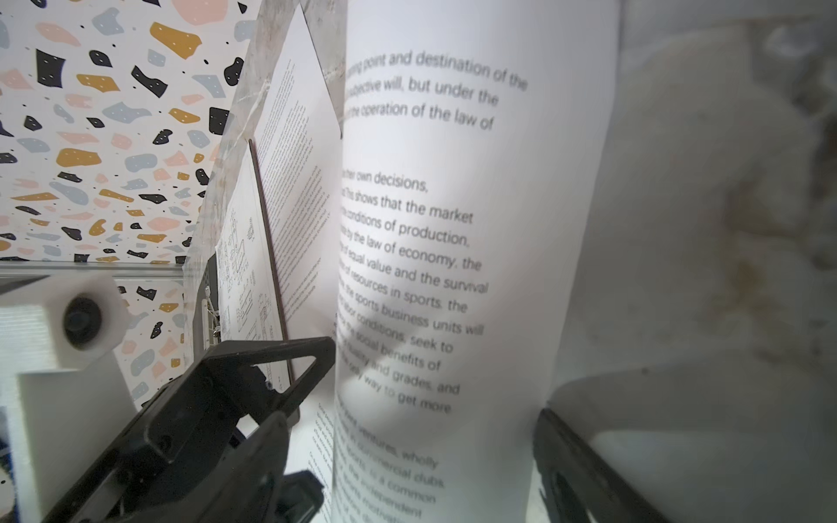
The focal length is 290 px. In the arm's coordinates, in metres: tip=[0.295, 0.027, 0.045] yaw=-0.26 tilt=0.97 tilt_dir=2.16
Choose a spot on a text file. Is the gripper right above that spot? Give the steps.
Text file: at (299, 204)
Where the gripper would land: (470, 400)
Offset right in the picture ≈ -0.168 m
Offset up in the picture ≈ 0.111 m
Picture right, in the arm's axes = (cos(yaw), sin(yaw)) = (cos(-0.26), sin(-0.26)) = (0.966, -0.257)
Picture up, in the arm's axes = (-sin(yaw), cos(yaw)) = (0.257, 0.966)
Move = offset right × picture right + offset up × picture up = -0.168 × (0.966, -0.257) + 0.111 × (0.257, 0.966) = (-0.134, 0.150) m
New position = tip + move = (0.295, 0.027) + (-0.134, 0.150) = (0.161, 0.177) m
Length of the move = √((-0.134)² + 0.150²) = 0.201 m
Lined up (within 0.02 m)? 0.201 ≥ 0.02, so no
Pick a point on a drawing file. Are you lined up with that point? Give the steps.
Drawing file: at (240, 271)
Where the gripper would land: (470, 400)
Offset right in the picture ≈ -0.345 m
Offset up in the picture ≈ 0.067 m
Picture right, in the arm's axes = (cos(yaw), sin(yaw)) = (cos(-0.26), sin(-0.26)) = (0.966, -0.257)
Picture up, in the arm's axes = (-sin(yaw), cos(yaw)) = (0.257, 0.966)
Move = offset right × picture right + offset up × picture up = -0.345 × (0.966, -0.257) + 0.067 × (0.257, 0.966) = (-0.316, 0.153) m
New position = tip + move = (0.295, 0.027) + (-0.316, 0.153) = (-0.021, 0.180) m
Length of the move = √((-0.316)² + 0.153²) = 0.351 m
Lined up (within 0.02 m)? 0.351 ≥ 0.02, so no
